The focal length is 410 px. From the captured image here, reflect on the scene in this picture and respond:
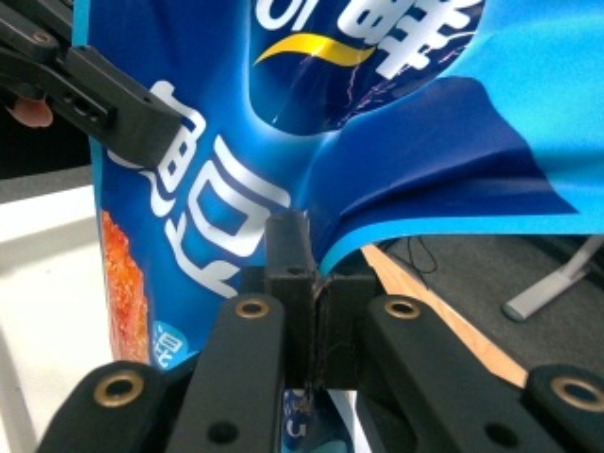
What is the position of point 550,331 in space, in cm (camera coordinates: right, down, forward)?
(79.3, 33.7, 139.8)

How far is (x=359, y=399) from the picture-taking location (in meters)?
0.08

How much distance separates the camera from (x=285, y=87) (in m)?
0.10

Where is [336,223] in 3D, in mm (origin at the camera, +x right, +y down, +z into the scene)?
(7, -1, 89)

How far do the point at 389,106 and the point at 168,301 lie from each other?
0.333ft

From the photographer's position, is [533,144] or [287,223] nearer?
[533,144]

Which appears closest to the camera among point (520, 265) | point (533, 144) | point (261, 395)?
point (261, 395)

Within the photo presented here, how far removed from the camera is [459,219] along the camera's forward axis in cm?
7.6

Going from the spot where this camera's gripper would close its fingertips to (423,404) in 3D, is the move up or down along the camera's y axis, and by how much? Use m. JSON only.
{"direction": "down", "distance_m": 0.017}

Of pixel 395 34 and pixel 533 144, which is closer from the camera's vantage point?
pixel 533 144

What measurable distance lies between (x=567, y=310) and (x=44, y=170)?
1.95 metres

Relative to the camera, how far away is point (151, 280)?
0.15 meters

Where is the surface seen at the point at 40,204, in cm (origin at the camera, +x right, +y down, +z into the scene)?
(-31.2, -2.6, 46.0)

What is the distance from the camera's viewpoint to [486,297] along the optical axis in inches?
57.57

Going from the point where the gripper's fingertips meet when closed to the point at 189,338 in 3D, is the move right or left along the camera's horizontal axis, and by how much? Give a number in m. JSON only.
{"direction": "left", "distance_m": 0.039}

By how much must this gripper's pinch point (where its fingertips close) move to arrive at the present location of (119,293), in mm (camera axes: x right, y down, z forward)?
(-72, 21, 48)

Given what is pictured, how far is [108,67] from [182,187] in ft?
0.15

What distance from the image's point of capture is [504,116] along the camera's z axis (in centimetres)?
7.6

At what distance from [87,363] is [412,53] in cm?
35.0

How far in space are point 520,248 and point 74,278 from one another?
1723 millimetres

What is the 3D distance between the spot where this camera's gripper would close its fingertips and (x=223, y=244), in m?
0.02

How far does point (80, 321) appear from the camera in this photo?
36.2 centimetres

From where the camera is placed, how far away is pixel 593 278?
166.4cm

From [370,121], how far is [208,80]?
4.2 centimetres

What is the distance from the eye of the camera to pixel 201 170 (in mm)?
116

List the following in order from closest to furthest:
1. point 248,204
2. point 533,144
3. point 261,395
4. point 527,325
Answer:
1. point 261,395
2. point 533,144
3. point 248,204
4. point 527,325

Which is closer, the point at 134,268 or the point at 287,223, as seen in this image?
the point at 287,223
